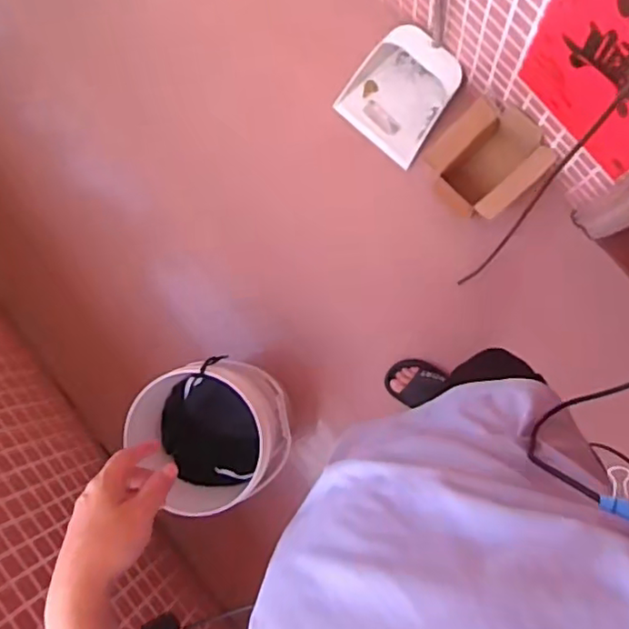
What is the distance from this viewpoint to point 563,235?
4.760 feet

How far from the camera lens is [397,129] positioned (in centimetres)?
160.0

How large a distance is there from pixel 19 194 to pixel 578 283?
1701 mm

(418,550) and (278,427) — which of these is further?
(278,427)

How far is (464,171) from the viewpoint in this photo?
1507mm

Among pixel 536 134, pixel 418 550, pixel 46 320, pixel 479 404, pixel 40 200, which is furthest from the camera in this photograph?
pixel 40 200

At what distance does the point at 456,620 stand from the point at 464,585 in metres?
0.024

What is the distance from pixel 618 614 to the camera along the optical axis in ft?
0.884

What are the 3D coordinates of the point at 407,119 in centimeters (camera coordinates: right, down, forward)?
(24.1, -50.5, 160.0)

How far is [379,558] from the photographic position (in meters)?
0.391

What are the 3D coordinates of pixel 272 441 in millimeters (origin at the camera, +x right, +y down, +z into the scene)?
(-92, 275, 1339)

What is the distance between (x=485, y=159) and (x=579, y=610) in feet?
4.464

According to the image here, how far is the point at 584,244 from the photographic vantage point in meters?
1.406

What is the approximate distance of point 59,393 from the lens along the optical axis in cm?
173.8

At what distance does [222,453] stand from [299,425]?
17.00 inches

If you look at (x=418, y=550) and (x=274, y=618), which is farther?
(x=274, y=618)

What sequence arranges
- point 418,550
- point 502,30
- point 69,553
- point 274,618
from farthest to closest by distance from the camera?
point 502,30 > point 69,553 > point 274,618 > point 418,550

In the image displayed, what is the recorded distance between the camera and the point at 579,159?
1331 mm

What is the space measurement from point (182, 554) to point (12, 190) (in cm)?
127.5

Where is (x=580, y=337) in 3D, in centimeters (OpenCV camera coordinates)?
(61.8, 5.4, 143.6)

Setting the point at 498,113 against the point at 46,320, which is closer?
the point at 498,113

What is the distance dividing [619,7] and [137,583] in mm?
1473

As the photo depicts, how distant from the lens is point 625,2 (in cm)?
81.3
